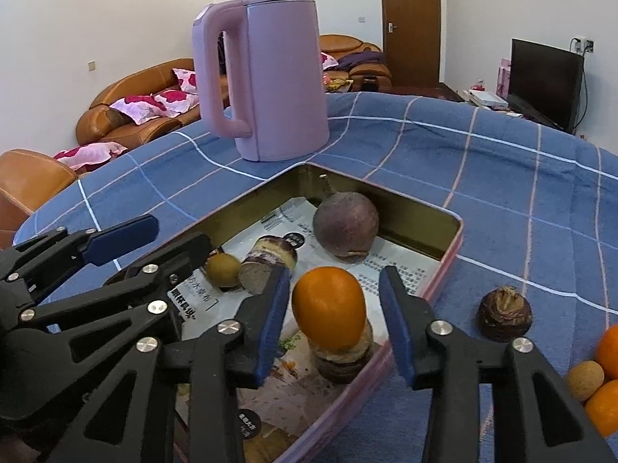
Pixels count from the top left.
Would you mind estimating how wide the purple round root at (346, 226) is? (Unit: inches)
Roughly 1.8 in
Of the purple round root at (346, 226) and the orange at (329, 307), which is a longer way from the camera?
The purple round root
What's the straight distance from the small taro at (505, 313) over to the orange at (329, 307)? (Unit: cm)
Roughly 11.4 cm
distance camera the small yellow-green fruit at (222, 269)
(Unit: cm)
Roughly 17.5 cm
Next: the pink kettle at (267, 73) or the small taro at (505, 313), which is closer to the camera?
The small taro
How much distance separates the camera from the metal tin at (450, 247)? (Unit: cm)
Roughly 14.7 cm
